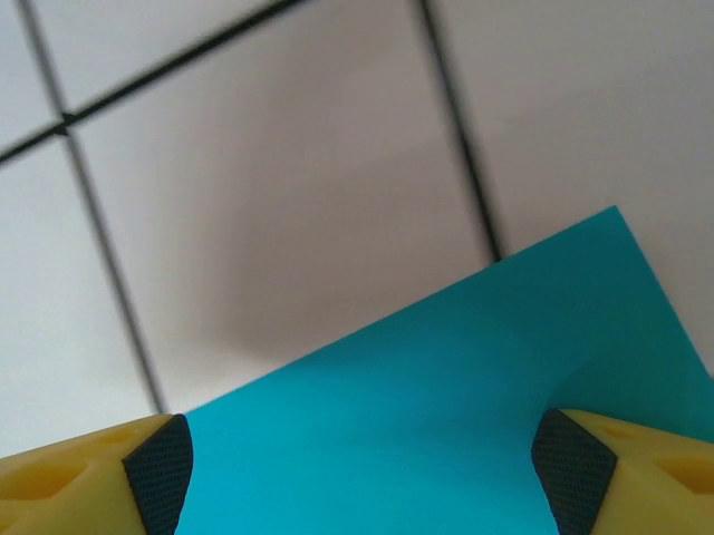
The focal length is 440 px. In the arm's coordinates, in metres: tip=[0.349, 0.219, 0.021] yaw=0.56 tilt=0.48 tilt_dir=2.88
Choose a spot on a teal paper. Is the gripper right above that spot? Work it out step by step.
Teal paper: at (397, 429)
Going straight down, the gripper lands at: (382, 412)
Gap right in the image: about 0.004 m
Gap up in the image: about -0.005 m
Image right, in the arm's axes = (cos(yaw), sin(yaw)) = (cos(0.56), sin(0.56)) = (0.847, 0.531)
Image up, in the arm's axes = (-sin(yaw), cos(yaw)) = (-0.531, 0.847)
Move = gap right * image right + gap up * image up = 0.004 * (0.847, 0.531) + (-0.005) * (-0.531, 0.847) = (0.006, -0.002) m
Goal = tip + move = (0.349, 0.219) + (0.006, -0.002) = (0.355, 0.217) m
Distance to move = sqrt(0.006^2 + (-0.002)^2) = 0.006 m
Lined up (within 0.02 m)? 0.006 < 0.02, so yes
